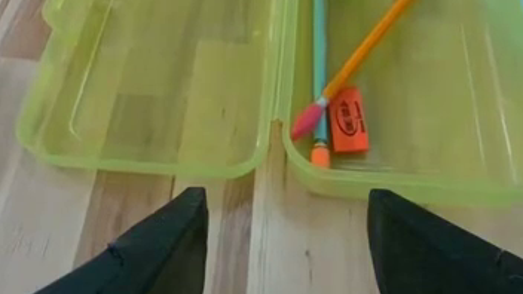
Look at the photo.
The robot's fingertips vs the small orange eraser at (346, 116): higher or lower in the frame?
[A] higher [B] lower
[B] lower
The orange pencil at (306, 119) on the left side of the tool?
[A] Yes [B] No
[B] No
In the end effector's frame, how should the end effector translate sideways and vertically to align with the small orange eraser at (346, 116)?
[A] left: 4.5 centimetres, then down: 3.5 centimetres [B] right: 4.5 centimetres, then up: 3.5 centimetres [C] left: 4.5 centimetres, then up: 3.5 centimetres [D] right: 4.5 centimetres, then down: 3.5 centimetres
[D] right: 4.5 centimetres, then down: 3.5 centimetres
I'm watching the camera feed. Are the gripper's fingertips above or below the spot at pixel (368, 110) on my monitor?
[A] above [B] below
[B] below
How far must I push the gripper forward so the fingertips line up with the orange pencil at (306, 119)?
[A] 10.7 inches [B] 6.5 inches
[B] 6.5 inches
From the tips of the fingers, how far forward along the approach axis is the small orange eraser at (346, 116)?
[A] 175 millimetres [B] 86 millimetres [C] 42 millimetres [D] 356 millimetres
[A] 175 millimetres
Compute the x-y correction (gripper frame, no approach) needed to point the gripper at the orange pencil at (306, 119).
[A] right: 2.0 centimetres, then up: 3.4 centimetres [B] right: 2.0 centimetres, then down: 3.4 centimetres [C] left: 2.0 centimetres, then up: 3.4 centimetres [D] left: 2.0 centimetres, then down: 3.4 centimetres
[B] right: 2.0 centimetres, then down: 3.4 centimetres
